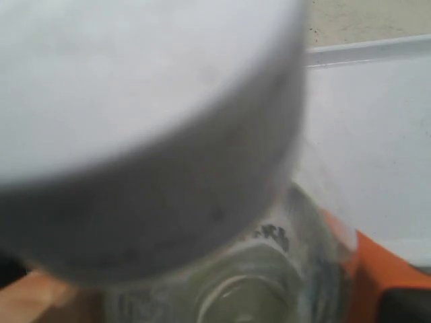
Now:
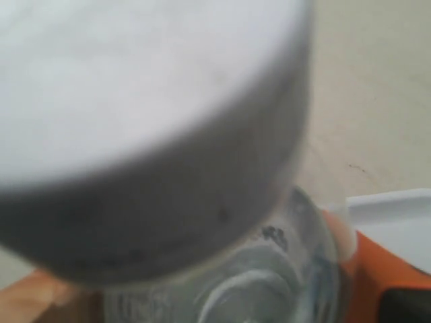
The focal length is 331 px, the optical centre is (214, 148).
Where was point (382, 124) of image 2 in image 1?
out of view
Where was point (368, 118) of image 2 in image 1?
out of view
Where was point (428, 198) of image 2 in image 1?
out of view
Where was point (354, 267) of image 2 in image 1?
on the gripper
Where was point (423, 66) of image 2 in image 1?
out of view
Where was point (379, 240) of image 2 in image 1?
on the gripper
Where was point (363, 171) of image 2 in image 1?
out of view
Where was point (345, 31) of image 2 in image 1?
out of view
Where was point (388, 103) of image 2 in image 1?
out of view
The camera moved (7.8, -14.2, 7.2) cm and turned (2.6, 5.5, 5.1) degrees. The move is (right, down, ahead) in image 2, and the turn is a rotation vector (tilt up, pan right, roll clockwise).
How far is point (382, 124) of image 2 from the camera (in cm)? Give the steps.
Same point in image 1: out of view, so can't triangulate
Estimated depth: about 28.1 cm
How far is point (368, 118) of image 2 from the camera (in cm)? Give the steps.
Same point in image 1: out of view, so can't triangulate
Estimated depth: about 28.6 cm
